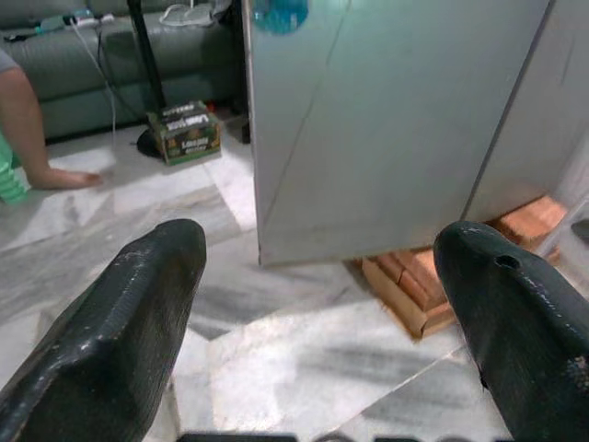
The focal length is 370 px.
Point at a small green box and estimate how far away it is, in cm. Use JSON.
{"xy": [187, 129], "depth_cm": 139.5}
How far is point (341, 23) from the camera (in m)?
0.484
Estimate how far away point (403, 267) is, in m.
0.889
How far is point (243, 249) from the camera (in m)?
1.117
